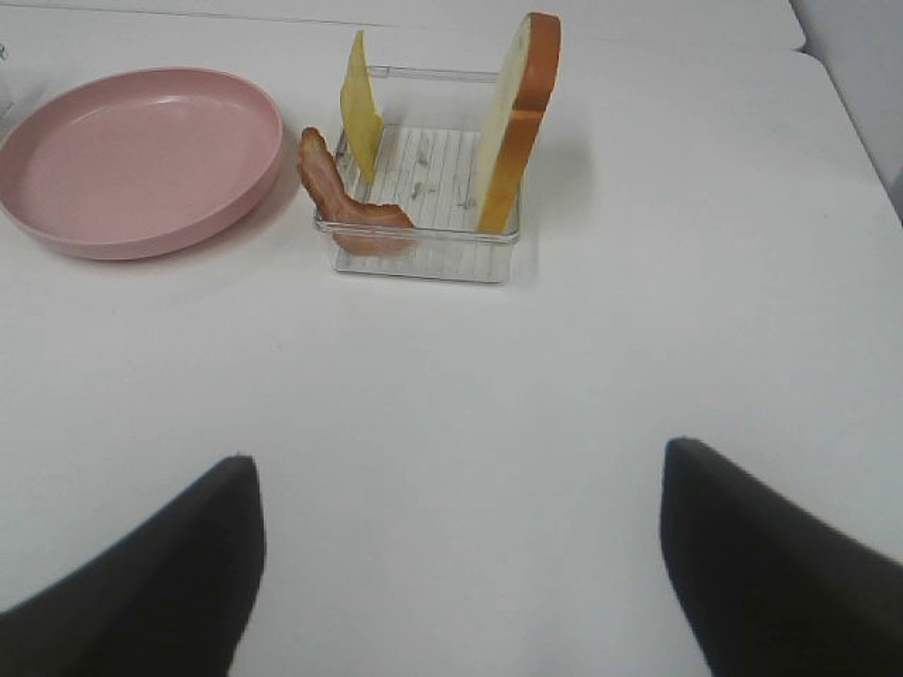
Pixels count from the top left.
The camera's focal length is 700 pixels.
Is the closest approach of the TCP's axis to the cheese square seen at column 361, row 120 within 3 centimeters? nope
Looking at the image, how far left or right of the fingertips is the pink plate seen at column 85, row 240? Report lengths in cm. About 24.2 centimeters to the left.
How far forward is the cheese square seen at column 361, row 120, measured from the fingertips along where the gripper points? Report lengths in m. Approx. 0.445 meters.
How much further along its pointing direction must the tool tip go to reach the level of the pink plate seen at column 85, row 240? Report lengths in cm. 37.4 centimeters ahead.
